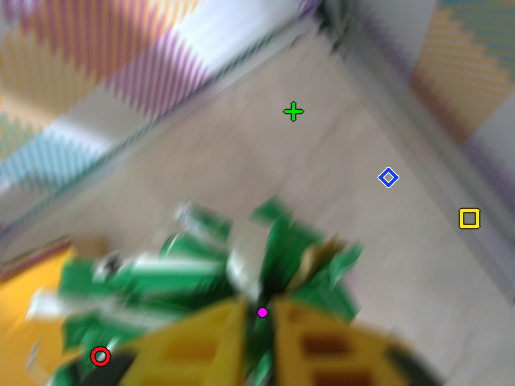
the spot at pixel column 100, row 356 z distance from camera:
4.7 in
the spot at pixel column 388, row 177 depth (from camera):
12.0 in
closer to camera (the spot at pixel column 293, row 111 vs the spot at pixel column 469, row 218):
the spot at pixel column 469, row 218
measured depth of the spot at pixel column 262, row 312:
3.9 in
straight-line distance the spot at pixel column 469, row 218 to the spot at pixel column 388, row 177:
3.0 in
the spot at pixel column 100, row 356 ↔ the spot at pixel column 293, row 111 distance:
11.2 in
